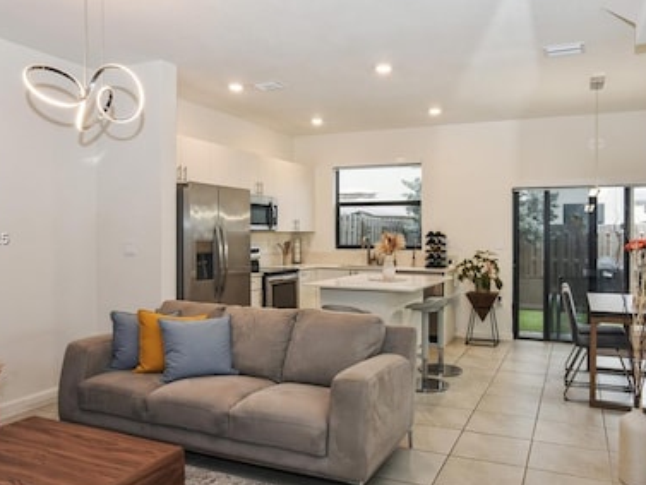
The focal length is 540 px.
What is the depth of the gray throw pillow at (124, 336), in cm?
357.4
